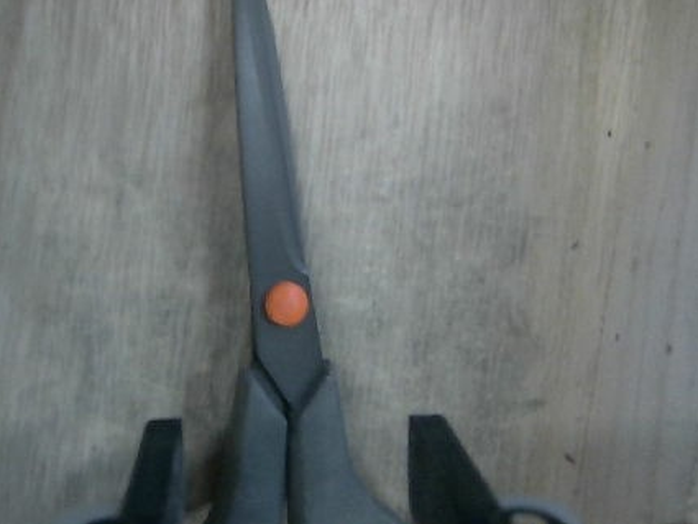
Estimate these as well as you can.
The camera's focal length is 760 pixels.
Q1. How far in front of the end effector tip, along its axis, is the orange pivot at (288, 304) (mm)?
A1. 16 millimeters

